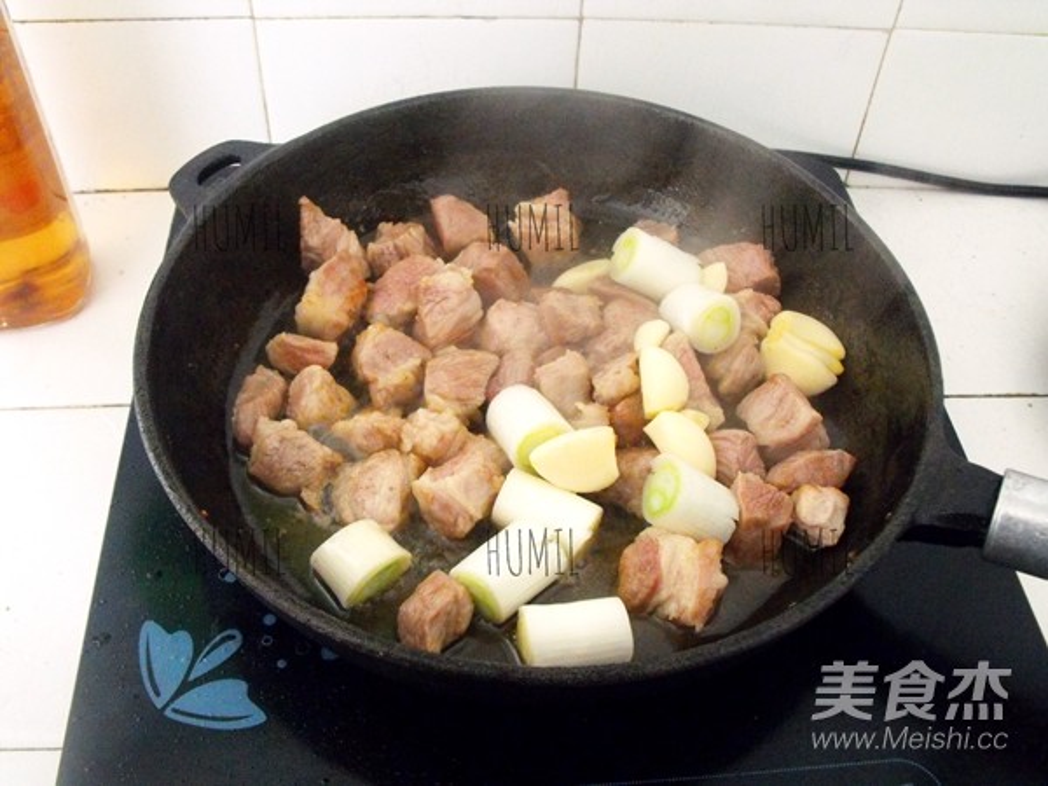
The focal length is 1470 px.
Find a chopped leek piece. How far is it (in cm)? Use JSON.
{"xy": [575, 633], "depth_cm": 52.6}
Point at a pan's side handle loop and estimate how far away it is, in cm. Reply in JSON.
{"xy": [212, 172], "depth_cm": 64.8}
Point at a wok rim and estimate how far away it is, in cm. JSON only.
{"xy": [517, 673], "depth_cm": 47.2}
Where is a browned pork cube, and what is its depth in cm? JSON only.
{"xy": [671, 577], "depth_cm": 54.4}
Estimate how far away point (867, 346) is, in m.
0.631
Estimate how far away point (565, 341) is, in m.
0.648
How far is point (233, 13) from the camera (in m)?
0.675
